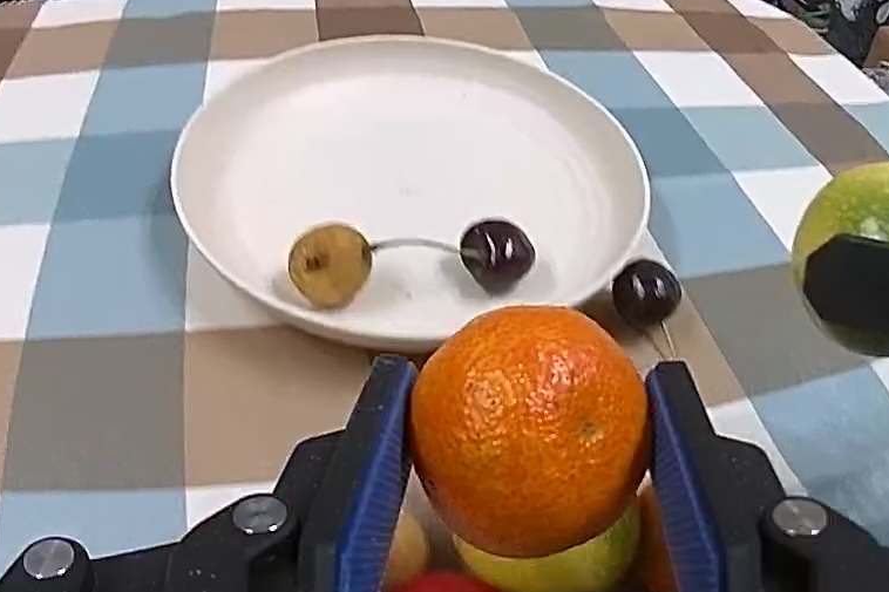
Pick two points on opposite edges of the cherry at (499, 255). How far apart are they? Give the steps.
Physical size ≈ 3.1 cm
Edge pixels: (470, 226), (522, 278)
Apparent size = √((522 - 470)² + (278 - 226)²) = 74 px
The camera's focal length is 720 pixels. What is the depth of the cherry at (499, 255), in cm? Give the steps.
Depth = focal length · physical size / apparent size = 720 · 3.1 / 74 = 30.2 cm
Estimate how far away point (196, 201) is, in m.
0.305
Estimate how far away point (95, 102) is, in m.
0.377
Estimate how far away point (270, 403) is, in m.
0.251
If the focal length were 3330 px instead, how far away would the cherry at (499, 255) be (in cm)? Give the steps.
Depth = focal length · physical size / apparent size = 3330 · 3.1 / 74 = 139.5 cm
